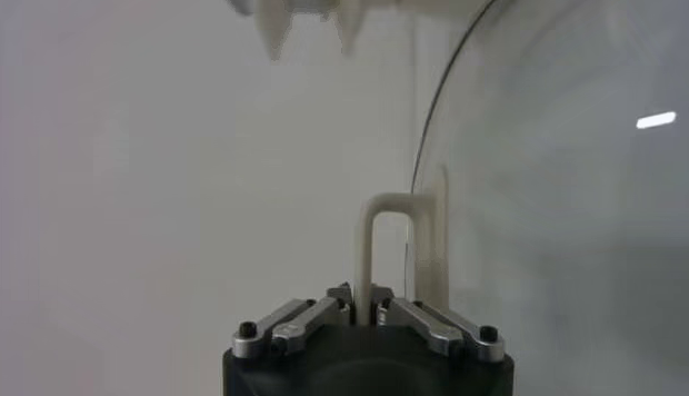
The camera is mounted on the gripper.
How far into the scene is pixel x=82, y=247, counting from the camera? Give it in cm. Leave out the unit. 54.9
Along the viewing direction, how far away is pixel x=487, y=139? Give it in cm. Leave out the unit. 32.4
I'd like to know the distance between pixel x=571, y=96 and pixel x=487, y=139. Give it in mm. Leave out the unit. 107
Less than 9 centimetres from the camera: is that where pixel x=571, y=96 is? no
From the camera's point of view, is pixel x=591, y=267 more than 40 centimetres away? no
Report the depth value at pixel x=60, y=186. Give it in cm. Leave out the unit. 55.5
